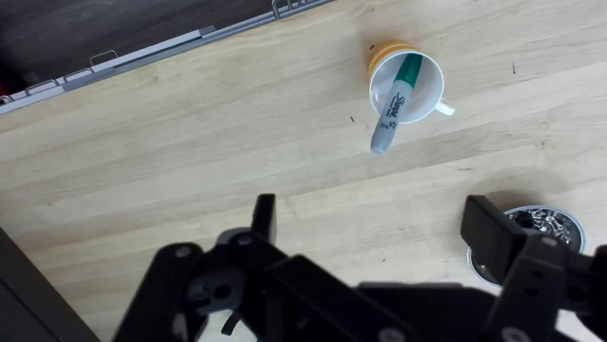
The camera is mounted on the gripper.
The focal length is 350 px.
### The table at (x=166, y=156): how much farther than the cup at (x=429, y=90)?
13.9 centimeters

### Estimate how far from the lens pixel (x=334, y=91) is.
43.9 centimeters

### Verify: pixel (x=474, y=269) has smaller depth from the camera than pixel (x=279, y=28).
no

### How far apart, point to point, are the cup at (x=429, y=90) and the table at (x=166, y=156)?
36.8 centimeters

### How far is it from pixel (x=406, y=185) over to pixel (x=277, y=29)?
27.1 centimeters

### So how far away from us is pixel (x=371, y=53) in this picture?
41.3 centimeters

